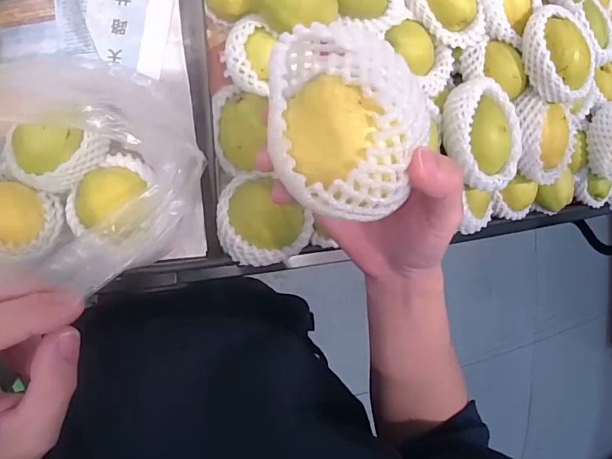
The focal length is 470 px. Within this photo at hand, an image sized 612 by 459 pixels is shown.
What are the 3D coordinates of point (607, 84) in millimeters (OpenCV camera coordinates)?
(382, -169, 470)

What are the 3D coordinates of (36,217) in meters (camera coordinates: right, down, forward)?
(-0.217, -0.010, 0.336)

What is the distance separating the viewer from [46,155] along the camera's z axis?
336 millimetres

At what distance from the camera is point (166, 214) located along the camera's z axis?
30.7 centimetres

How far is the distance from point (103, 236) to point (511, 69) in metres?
0.403

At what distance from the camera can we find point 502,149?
420 mm

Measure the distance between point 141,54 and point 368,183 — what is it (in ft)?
0.893

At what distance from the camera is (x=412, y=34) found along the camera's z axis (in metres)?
0.404

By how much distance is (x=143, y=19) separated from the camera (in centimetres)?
36.8

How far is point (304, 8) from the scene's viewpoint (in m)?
0.331

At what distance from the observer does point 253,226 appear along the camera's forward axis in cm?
39.6

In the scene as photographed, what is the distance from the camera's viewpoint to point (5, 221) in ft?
1.044

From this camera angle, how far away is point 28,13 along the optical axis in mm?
349

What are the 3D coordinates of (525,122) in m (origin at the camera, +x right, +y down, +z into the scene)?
(0.226, -0.104, 0.428)

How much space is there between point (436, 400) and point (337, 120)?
9.76 inches
